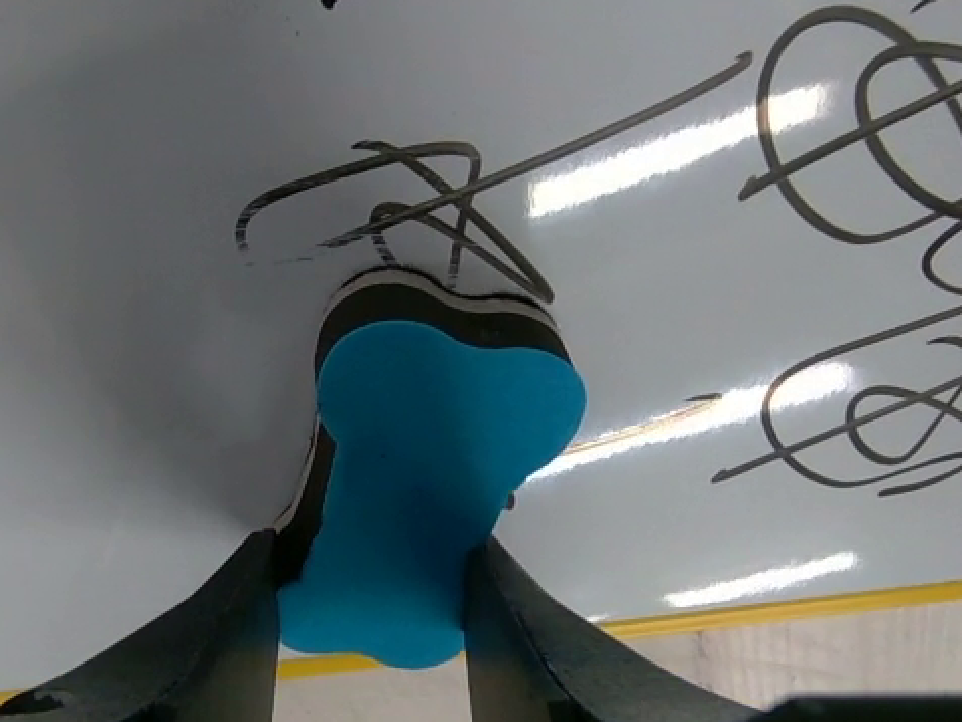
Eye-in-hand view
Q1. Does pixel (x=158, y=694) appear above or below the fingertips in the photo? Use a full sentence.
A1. In the photo, pixel (x=158, y=694) is below the fingertips.

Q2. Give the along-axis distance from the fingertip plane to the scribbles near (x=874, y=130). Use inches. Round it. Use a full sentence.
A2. The forward distance from the fingertips along the tool axis to the scribbles near (x=874, y=130) is 1 in.

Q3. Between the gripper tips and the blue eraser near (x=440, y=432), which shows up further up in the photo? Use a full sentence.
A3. In the photo, the blue eraser near (x=440, y=432) appears further up.

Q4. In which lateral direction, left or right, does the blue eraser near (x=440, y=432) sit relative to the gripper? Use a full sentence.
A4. For alignment with the blue eraser near (x=440, y=432), the direction of travel is right.

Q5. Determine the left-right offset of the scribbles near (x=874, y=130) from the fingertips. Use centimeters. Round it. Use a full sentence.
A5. The off-center distance of the scribbles near (x=874, y=130) from the gripper centerline is 7 cm to the right.

